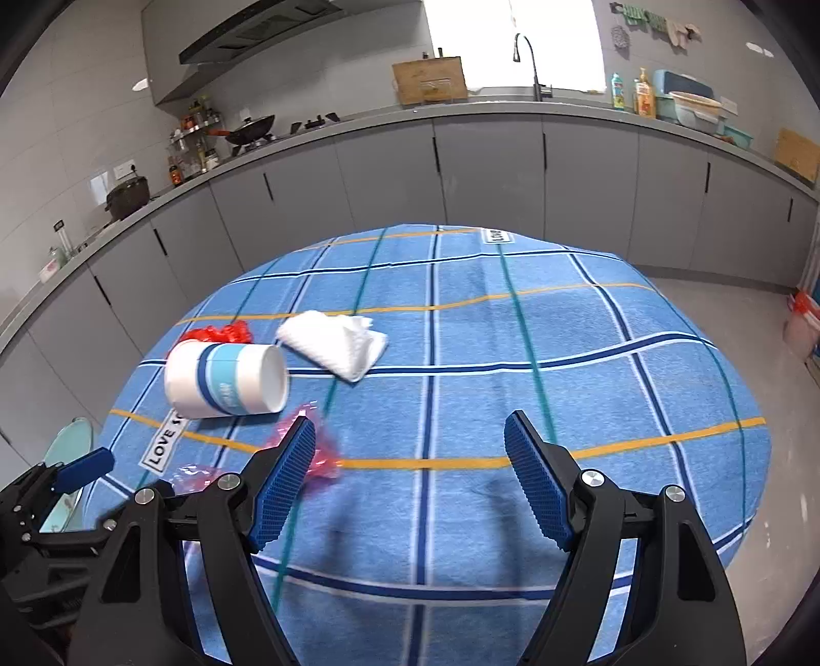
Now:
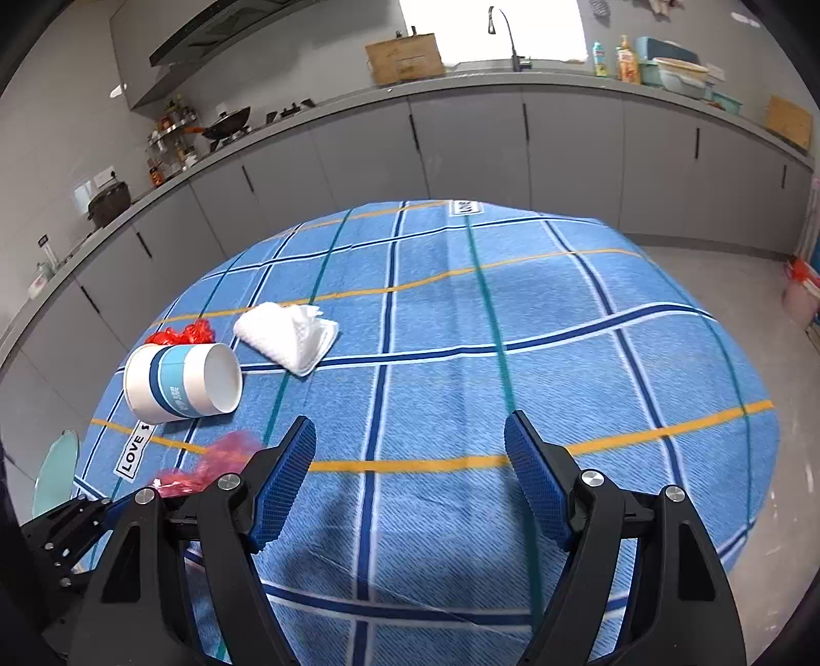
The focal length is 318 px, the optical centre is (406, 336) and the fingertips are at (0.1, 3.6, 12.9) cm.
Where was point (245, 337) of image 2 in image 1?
[290, 342]
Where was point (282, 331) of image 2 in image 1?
[332, 338]
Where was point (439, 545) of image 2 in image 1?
[491, 532]
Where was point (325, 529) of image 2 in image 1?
[383, 521]
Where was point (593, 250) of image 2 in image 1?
[613, 283]
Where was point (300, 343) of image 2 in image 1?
[354, 350]
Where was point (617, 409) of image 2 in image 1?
[634, 419]
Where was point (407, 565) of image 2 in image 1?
[462, 550]
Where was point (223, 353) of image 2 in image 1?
[274, 355]
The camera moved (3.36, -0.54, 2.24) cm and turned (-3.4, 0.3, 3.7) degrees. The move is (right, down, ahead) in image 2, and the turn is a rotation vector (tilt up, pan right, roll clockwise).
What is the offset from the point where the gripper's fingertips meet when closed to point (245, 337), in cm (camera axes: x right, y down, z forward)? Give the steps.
Same point in image 1: (290, 342)
Lens distortion: too large to triangulate
Depth by eye ≈ 25.4 cm
Right of the camera ≈ -14.1 cm
Down from the camera ≈ 0.1 cm
From the fingertips = (right, down, depth) - fingertips = (-14.1, 0.1, 25.4) - (0.1, 3.6, 12.9) = (-14.2, -3.5, 12.5) cm
Between the fingers? no
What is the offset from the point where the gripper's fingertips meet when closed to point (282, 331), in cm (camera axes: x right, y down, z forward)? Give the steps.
Same point in image 1: (332, 338)
Lens distortion: too large to triangulate
Depth by eye ≈ 23.2 cm
Right of the camera ≈ -9.5 cm
Down from the camera ≈ -0.4 cm
From the fingertips = (right, down, depth) - fingertips = (-9.5, -0.4, 23.2) - (0.1, 3.6, 12.9) = (-9.6, -4.0, 10.3) cm
Between the fingers? no
